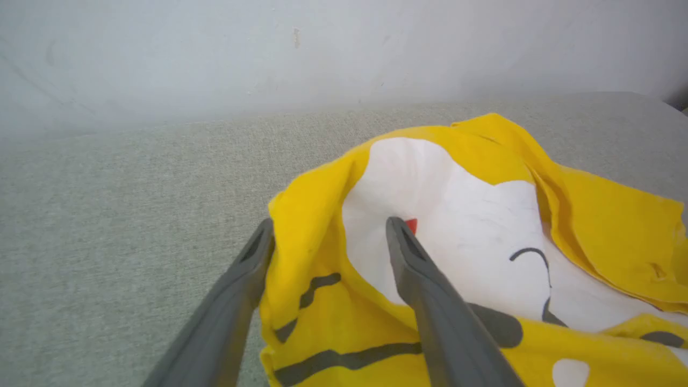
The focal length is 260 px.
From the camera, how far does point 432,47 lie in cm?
30.7

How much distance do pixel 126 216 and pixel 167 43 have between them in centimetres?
18.9

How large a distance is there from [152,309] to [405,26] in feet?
1.050

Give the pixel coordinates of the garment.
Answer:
(591,214)

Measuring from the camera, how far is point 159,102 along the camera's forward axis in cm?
29.8

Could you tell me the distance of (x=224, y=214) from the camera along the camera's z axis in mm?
158

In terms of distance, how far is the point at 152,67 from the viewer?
0.865ft

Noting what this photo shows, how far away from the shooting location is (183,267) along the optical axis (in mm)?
137

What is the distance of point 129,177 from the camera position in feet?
0.542

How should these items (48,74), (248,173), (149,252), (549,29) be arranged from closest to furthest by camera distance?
(149,252) < (248,173) < (48,74) < (549,29)

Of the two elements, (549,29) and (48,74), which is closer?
(48,74)

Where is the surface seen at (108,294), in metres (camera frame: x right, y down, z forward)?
(-0.114, 0.052, 0.125)

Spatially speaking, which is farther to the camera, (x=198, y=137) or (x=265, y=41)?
(x=265, y=41)

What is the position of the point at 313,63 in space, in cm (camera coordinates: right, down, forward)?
(-3.2, -14.0, 29.5)

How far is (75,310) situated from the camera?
4.66 inches

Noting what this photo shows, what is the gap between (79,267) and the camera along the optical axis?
130mm

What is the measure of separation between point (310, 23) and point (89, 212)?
238 mm

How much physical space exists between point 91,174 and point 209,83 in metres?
0.168
